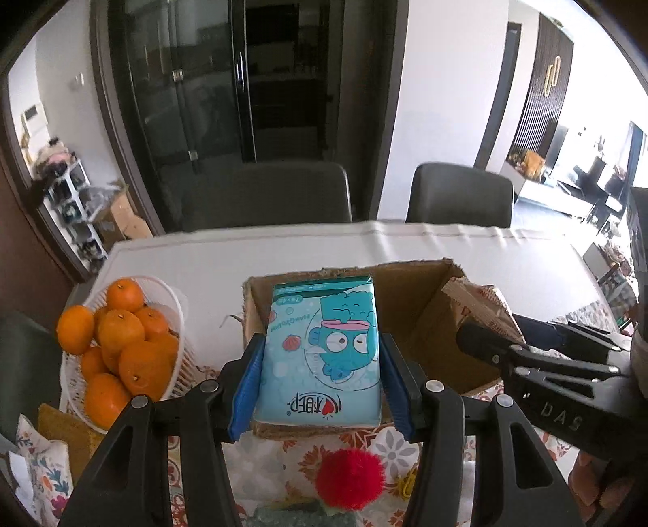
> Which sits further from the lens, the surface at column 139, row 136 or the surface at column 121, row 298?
The surface at column 139, row 136.
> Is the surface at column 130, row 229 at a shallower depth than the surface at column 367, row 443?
No.
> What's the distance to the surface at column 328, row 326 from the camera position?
105 millimetres.
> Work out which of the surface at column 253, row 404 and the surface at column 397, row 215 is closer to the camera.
The surface at column 253, row 404.
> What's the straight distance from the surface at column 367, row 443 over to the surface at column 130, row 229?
1666 millimetres.
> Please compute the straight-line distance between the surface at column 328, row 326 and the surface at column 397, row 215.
1589 millimetres.
